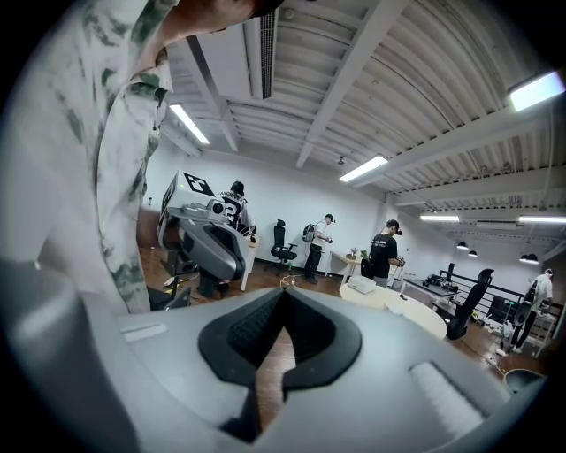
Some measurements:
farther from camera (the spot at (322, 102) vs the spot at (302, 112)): spot at (302, 112)
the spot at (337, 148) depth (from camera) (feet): 8.1
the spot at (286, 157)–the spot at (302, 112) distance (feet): 4.8
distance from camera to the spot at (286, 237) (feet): 11.2
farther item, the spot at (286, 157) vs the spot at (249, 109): spot at (286, 157)
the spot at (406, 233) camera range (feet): 12.1
